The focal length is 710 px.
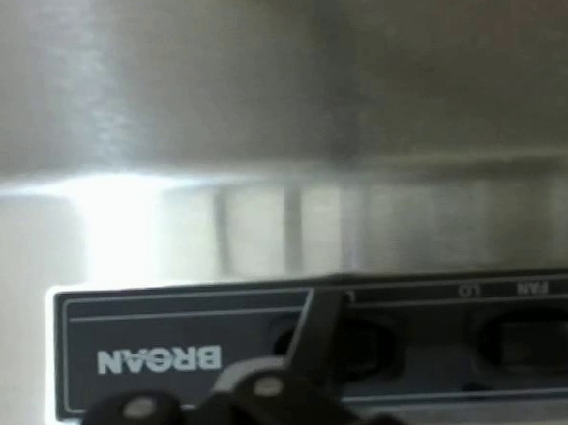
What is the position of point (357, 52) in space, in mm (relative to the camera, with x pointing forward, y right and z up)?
(131, 14, 29)

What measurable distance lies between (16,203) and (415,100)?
99 mm

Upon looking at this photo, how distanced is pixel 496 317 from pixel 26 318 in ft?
0.363

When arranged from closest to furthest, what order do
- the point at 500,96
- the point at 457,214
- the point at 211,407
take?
1. the point at 211,407
2. the point at 500,96
3. the point at 457,214

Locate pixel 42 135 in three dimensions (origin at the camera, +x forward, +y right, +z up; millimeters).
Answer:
(164, -51, 16)

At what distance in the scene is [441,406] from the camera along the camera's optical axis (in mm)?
158

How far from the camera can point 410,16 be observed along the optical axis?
12.1 centimetres

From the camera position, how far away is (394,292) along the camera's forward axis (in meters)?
0.162

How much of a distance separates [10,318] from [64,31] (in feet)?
0.259

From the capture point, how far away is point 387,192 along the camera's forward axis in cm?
16.4

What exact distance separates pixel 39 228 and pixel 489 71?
112mm

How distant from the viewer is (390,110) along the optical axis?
147 millimetres

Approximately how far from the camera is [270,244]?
0.554 feet

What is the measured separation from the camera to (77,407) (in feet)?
0.576

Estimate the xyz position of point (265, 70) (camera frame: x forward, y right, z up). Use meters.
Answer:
(0.138, -0.003, 0.027)

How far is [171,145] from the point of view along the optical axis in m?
0.164

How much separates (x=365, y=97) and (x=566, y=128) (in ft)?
0.150

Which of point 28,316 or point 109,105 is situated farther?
point 28,316

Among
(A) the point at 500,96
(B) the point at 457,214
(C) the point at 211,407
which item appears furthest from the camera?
(B) the point at 457,214

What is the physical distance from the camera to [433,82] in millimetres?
137

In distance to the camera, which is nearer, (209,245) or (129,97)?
(129,97)

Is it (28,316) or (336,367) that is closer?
(336,367)

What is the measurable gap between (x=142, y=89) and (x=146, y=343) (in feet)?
0.201
